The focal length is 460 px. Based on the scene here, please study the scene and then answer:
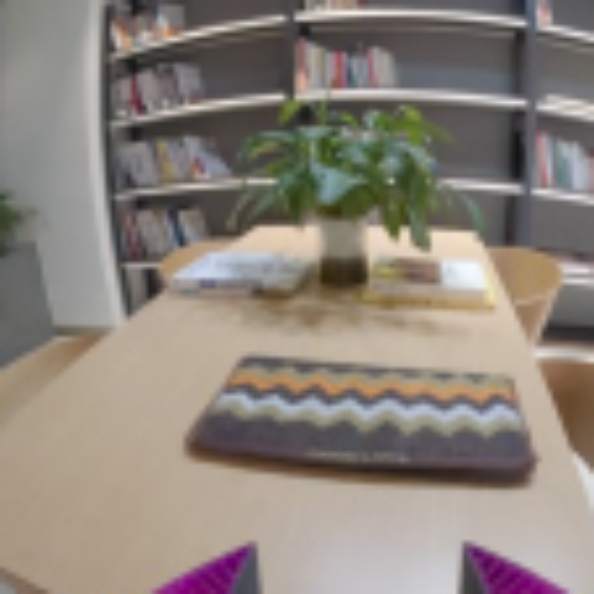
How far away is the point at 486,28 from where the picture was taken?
71.83 inches

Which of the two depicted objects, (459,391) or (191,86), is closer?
(459,391)

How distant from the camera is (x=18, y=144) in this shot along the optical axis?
7.609 feet

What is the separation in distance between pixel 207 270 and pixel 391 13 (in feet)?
5.19

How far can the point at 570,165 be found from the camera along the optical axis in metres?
1.89

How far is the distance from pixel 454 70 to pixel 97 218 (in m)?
2.01

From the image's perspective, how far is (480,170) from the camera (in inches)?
86.65

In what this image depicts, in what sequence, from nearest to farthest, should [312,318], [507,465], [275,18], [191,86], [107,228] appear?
1. [507,465]
2. [312,318]
3. [275,18]
4. [191,86]
5. [107,228]

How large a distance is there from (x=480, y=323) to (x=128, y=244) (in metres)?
2.31

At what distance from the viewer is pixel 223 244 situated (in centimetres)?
135.9

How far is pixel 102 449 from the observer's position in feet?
1.48

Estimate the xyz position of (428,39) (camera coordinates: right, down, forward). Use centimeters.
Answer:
(60.4, -133.9, 199.8)

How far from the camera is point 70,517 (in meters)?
0.35

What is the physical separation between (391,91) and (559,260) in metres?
1.16

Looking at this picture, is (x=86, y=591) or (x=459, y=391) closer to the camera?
(x=86, y=591)

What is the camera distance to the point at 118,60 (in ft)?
7.23

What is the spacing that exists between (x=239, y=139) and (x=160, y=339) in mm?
1976

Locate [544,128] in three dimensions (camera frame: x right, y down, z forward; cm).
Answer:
(120.3, -91.1, 198.7)

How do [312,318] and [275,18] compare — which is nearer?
[312,318]

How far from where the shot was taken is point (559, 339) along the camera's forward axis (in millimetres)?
2185

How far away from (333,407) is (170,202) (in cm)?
244.5

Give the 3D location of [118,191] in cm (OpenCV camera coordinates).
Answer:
(-100.3, -61.3, 239.9)

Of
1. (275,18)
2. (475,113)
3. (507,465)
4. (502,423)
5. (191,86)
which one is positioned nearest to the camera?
(507,465)
